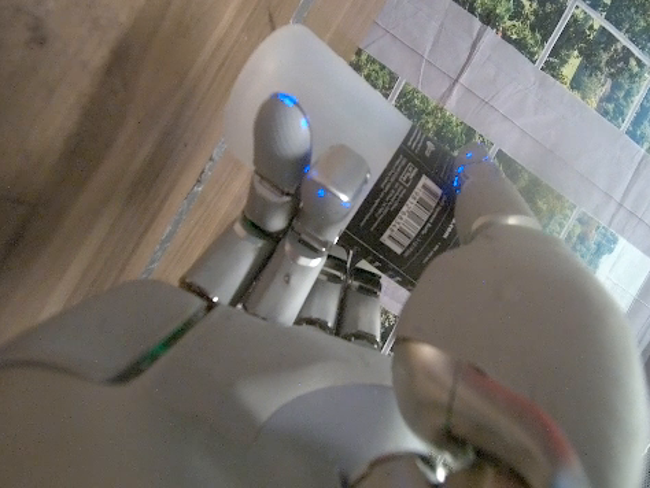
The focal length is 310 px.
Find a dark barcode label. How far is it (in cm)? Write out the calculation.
Location: (409, 222)
Endpoints: (391, 248), (434, 184)
Size in pixels = sqrt((434 - 391)**2 + (248 - 184)**2) = 77 px
Physical size ~ 2.9 cm
Depth = focal length * physical size / size in pixels = 310 * 2.9 / 77 = 11.7 cm
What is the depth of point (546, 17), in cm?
53.5
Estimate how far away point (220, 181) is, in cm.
27.3
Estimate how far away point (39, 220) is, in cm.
12.4
